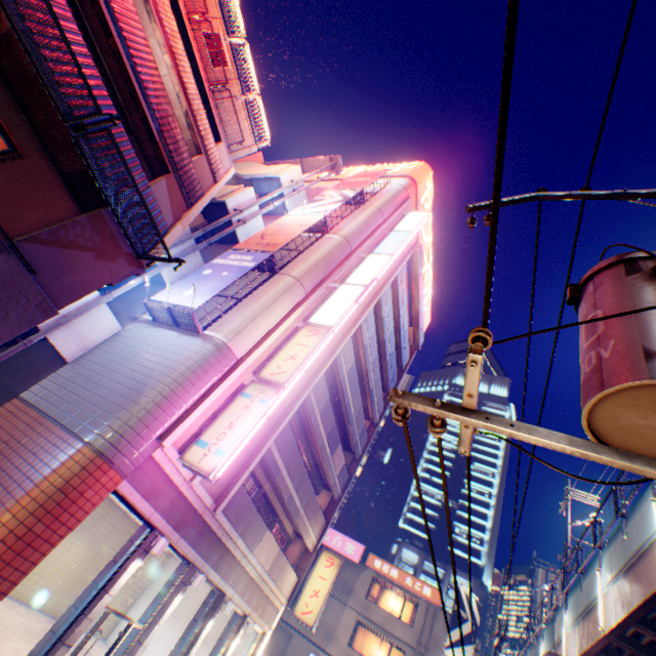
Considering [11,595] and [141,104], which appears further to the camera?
[11,595]

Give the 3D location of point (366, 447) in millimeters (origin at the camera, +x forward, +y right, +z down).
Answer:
(23891, 2800, 8698)

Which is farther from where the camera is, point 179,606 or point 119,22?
point 179,606

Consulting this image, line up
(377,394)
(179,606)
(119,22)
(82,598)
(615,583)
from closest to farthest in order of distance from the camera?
(119,22)
(82,598)
(615,583)
(179,606)
(377,394)

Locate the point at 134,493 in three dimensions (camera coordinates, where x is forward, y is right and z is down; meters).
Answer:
(8.91, -5.25, 4.49)

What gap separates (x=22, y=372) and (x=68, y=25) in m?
10.7

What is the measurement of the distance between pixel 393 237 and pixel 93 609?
19920mm

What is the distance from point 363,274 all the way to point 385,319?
716cm

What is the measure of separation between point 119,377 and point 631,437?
1176 centimetres

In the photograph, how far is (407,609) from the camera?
24.5m

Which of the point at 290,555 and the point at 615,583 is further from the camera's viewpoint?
the point at 290,555

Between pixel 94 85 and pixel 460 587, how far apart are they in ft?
112

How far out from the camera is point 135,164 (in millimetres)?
7559

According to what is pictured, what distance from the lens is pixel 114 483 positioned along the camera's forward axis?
8.31 metres

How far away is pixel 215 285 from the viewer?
40.5ft

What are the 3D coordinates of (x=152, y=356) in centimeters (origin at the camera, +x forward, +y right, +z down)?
(1089, -584, 94)

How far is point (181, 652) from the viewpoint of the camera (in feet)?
39.0

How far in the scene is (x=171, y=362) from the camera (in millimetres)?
10422

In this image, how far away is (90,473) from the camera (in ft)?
26.0

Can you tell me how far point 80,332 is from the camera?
1154cm

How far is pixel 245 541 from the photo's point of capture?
1331 cm

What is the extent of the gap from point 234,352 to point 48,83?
7.73 metres

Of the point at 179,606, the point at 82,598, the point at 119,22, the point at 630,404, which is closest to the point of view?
the point at 630,404
